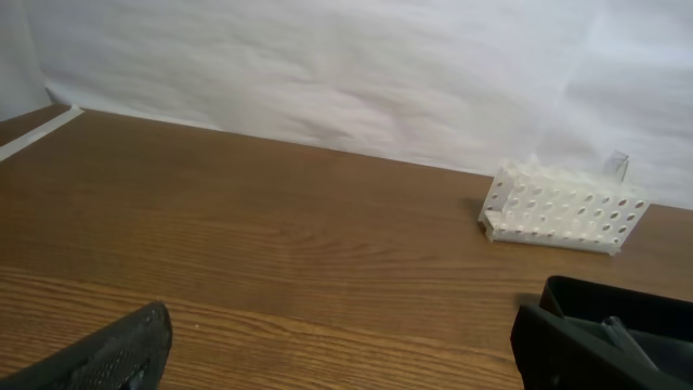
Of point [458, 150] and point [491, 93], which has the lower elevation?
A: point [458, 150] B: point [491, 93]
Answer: A: point [458, 150]
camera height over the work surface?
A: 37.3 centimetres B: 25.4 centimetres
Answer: B: 25.4 centimetres
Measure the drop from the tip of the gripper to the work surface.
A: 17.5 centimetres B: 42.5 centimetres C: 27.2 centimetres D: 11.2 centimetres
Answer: A: 17.5 centimetres
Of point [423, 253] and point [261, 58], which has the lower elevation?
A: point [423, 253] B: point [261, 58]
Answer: A: point [423, 253]
